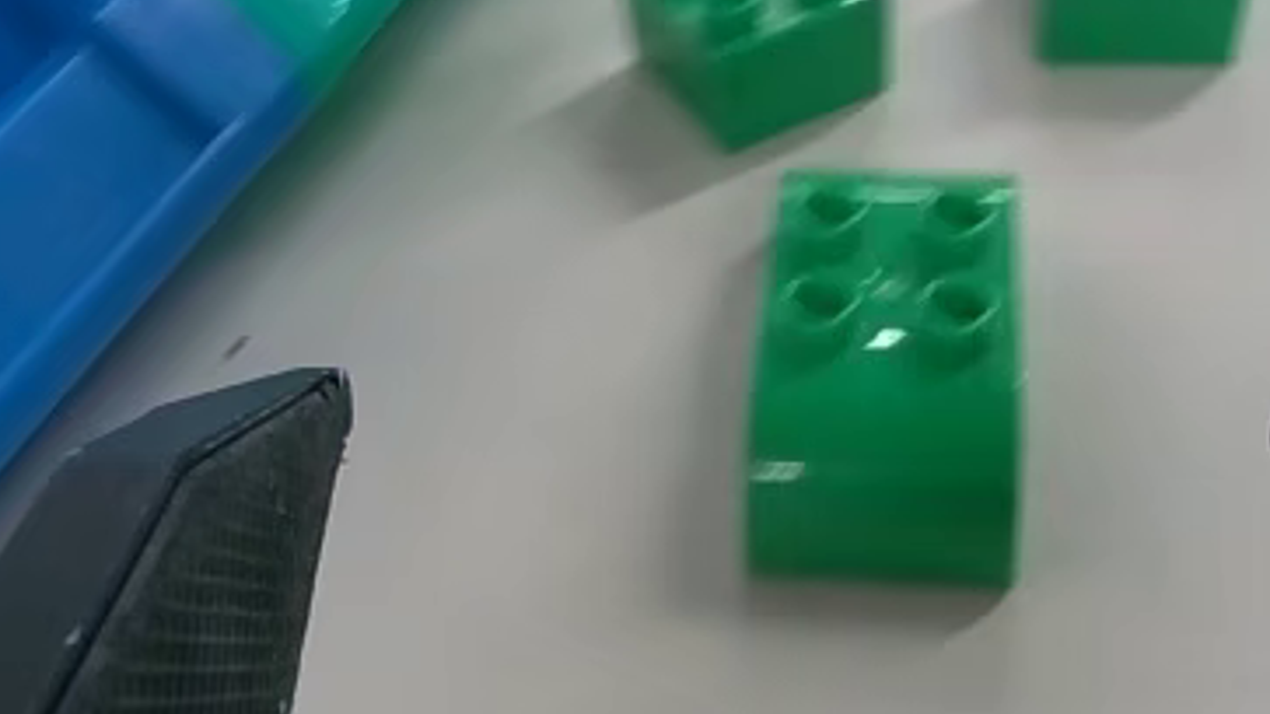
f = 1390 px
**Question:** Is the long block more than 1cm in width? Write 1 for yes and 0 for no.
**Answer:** 1

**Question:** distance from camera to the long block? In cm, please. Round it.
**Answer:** 16

